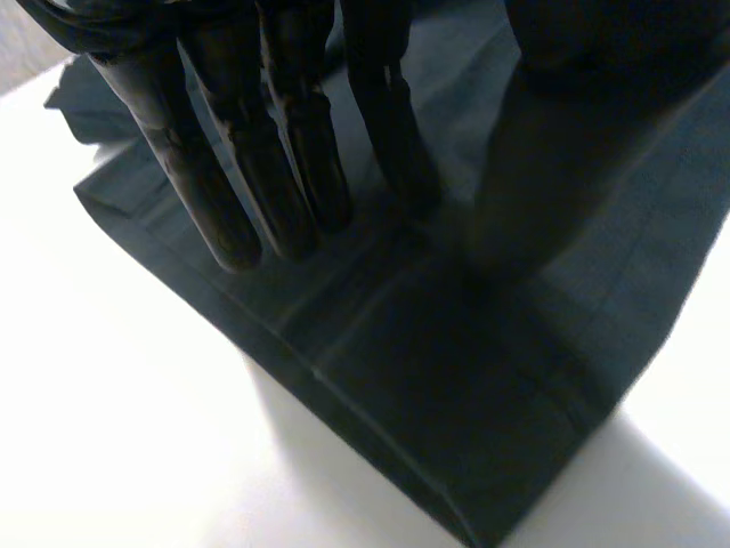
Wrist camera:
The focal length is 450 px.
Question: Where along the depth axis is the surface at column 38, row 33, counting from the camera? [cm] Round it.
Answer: 63 centimetres.

